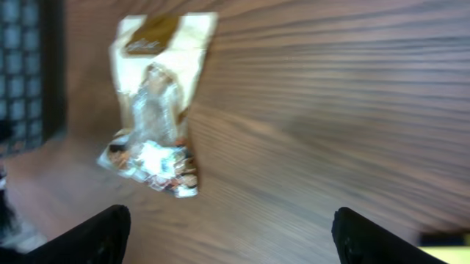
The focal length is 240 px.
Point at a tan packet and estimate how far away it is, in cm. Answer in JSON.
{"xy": [157, 48], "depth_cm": 26.7}
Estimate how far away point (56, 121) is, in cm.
43.4
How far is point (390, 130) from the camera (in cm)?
19.1
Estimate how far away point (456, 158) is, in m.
0.173
